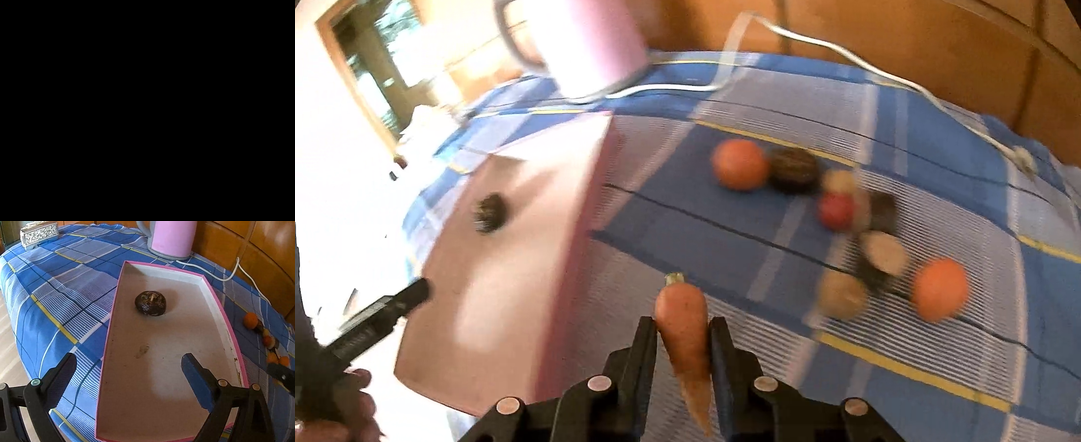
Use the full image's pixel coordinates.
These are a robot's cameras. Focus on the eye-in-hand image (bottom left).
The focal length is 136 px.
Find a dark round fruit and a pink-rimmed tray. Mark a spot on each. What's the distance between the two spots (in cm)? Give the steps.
Dark round fruit: pixel (150, 302), depth ≈ 19.5 cm
Pink-rimmed tray: pixel (229, 335), depth ≈ 16.9 cm
Offset in the image plane ≈ 13.7 cm
Depth offset = 19.5 − 16.9 = 2.6 cm
Straight-line distance = √(offset in the image plane² + depth offset²) = √(13.7² + 2.6²) = 13.9 cm
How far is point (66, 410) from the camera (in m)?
0.132
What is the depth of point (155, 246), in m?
0.357
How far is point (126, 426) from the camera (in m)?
0.105
